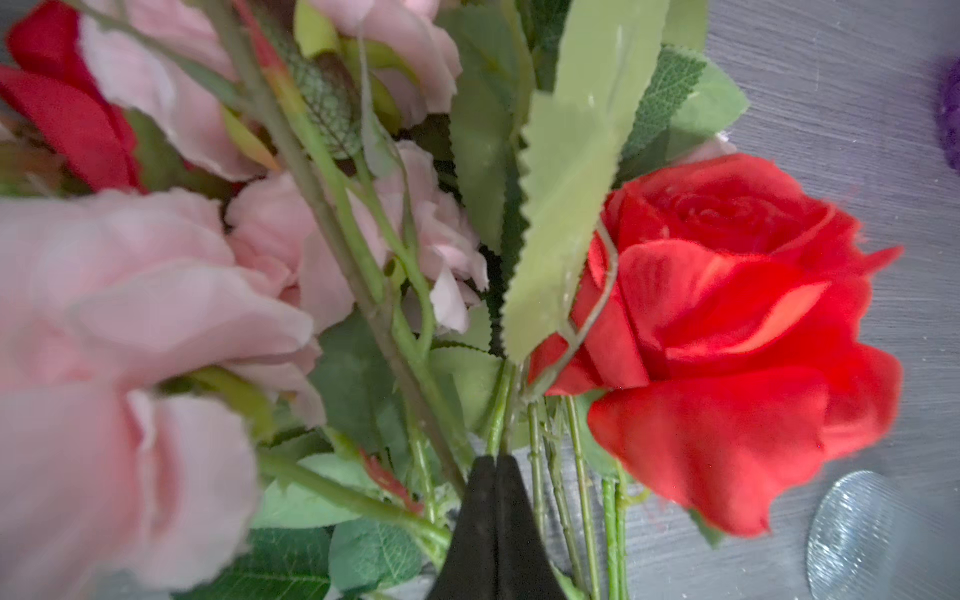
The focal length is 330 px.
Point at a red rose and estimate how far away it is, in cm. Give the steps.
Position in the image: (728, 322)
Endpoints: (638, 481), (822, 201)
Size in the image = √((822 − 638)² + (481 − 201)²) = 335 px
True size ≈ 6.9 cm
Depth = focal length × true size ÷ size in the image = 330 × 6.9 ÷ 335 = 6.8 cm
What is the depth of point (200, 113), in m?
0.072
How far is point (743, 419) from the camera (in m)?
0.063
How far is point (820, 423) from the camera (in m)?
0.060
